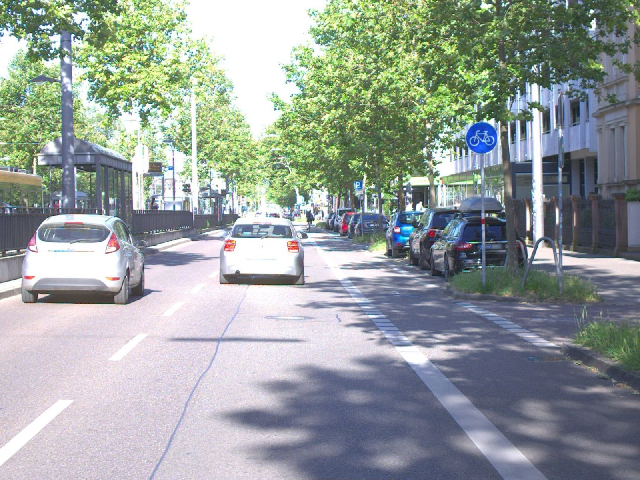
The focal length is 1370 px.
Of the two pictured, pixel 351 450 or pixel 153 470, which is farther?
pixel 351 450

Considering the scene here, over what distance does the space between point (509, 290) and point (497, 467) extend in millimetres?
16512

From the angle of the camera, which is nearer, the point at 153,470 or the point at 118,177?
the point at 153,470

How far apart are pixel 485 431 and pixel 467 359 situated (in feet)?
15.3

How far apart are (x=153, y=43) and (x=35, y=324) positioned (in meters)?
41.4

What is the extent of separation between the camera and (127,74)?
5795cm

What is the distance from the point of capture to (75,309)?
66.0 feet

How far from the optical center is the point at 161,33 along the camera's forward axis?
5664 cm

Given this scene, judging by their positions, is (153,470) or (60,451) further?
(60,451)

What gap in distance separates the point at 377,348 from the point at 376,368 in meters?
1.97

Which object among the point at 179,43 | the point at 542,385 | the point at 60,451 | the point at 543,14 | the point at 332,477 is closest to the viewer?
the point at 332,477

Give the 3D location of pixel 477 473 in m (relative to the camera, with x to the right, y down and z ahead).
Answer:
(0.93, 1.38, 8.17)

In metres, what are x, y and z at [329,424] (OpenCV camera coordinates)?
(0.07, 1.33, 9.94)

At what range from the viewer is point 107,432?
31.3ft

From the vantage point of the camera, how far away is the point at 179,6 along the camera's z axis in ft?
187

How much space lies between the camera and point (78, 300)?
2192 cm

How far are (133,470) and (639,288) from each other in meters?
19.1

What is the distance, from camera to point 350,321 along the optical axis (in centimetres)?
1880

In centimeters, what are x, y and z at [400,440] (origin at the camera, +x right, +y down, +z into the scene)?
(55, 136, 936)

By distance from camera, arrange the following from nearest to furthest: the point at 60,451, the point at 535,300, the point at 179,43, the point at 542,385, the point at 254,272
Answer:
the point at 60,451 → the point at 542,385 → the point at 535,300 → the point at 254,272 → the point at 179,43

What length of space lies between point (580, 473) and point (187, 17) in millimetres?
50797

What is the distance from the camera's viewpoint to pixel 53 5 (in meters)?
28.1

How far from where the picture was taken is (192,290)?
24773 millimetres
